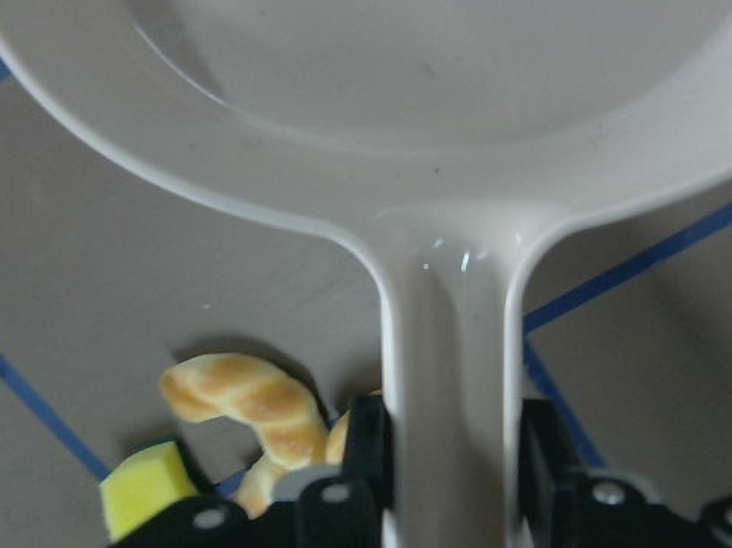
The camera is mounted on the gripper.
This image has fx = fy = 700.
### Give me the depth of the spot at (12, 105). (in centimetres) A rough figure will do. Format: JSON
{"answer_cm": 34}

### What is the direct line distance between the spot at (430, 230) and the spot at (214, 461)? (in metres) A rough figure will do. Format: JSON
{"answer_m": 0.27}

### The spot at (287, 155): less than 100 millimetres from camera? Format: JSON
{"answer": false}

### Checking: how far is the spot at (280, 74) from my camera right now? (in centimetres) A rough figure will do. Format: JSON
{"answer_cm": 19}

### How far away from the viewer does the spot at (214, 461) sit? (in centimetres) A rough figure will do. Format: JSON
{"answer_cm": 38}

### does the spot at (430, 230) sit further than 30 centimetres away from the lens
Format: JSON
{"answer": false}

